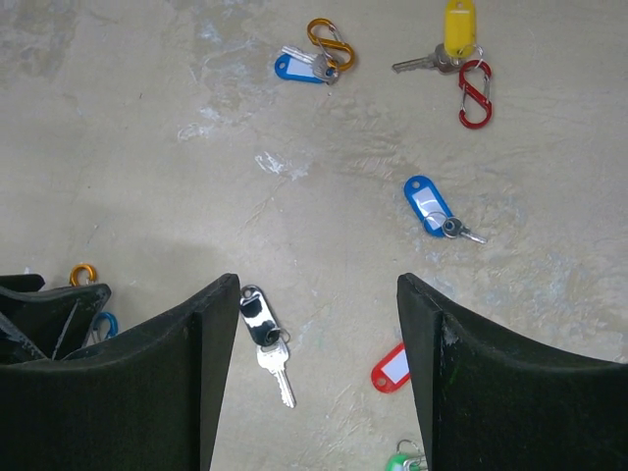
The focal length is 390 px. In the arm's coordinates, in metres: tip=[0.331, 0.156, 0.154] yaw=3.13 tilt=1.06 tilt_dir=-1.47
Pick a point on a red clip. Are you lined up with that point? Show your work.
Red clip: pixel (478, 64)
Going straight down, the gripper lands at: (357, 290)
Gap right in the image: about 0.094 m
Gap up in the image: about 0.163 m
Image right, in the arm's axes = (cos(yaw), sin(yaw)) = (cos(3.13), sin(3.13)) = (-1.000, 0.012)
Image up, in the arm's axes = (-sin(yaw), cos(yaw)) = (-0.012, -1.000)
Move = gap right * image right + gap up * image up = 0.094 * (-1.000, 0.012) + 0.163 * (-0.012, -1.000) = (-0.096, -0.162) m
Goal = tip + move = (0.331, 0.156) + (-0.096, -0.162) = (0.235, -0.006) m
Length of the move = sqrt((-0.096)^2 + (-0.162)^2) = 0.188 m
Lined up (within 0.02 m)? 0.188 >= 0.02, so no
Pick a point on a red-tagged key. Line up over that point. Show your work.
Red-tagged key: pixel (391, 373)
Going straight down, the gripper lands at: (357, 290)
Gap right in the image: about 0.023 m
Gap up in the image: about -0.059 m
Image right, in the arm's axes = (cos(yaw), sin(yaw)) = (cos(3.13), sin(3.13)) = (-1.000, 0.012)
Image up, in the arm's axes = (-sin(yaw), cos(yaw)) = (-0.012, -1.000)
Move = gap right * image right + gap up * image up = 0.023 * (-1.000, 0.012) + (-0.059) * (-0.012, -1.000) = (-0.022, 0.059) m
Goal = tip + move = (0.331, 0.156) + (-0.022, 0.059) = (0.309, 0.215) m
Length of the move = sqrt((-0.022)^2 + 0.059^2) = 0.063 m
Lined up before the move (within 0.02 m)? 0.063 >= 0.02, so no
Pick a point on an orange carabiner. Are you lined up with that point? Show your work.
Orange carabiner: pixel (337, 43)
Going straight down, the gripper lands at: (357, 290)
Gap right in the image: about -0.010 m
Gap up in the image: about 0.193 m
Image right, in the arm's axes = (cos(yaw), sin(yaw)) = (cos(3.13), sin(3.13)) = (-1.000, 0.012)
Image up, in the arm's axes = (-sin(yaw), cos(yaw)) = (-0.012, -1.000)
Move = gap right * image right + gap up * image up = -0.010 * (-1.000, 0.012) + 0.193 * (-0.012, -1.000) = (0.008, -0.193) m
Goal = tip + move = (0.331, 0.156) + (0.008, -0.193) = (0.339, -0.037) m
Length of the move = sqrt(0.008^2 + (-0.193)^2) = 0.193 m
Lined up (within 0.02 m)? 0.193 >= 0.02, so no
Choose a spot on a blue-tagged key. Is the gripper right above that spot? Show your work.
Blue-tagged key: pixel (433, 211)
Going straight down, the gripper lands at: (357, 290)
Gap right in the image: about 0.056 m
Gap up in the image: about 0.056 m
Image right, in the arm's axes = (cos(yaw), sin(yaw)) = (cos(3.13), sin(3.13)) = (-1.000, 0.012)
Image up, in the arm's axes = (-sin(yaw), cos(yaw)) = (-0.012, -1.000)
Move = gap right * image right + gap up * image up = 0.056 * (-1.000, 0.012) + 0.056 * (-0.012, -1.000) = (-0.057, -0.055) m
Goal = tip + move = (0.331, 0.156) + (-0.057, -0.055) = (0.274, 0.101) m
Length of the move = sqrt((-0.057)^2 + (-0.055)^2) = 0.079 m
Lined up (within 0.02 m)? 0.079 >= 0.02, so no
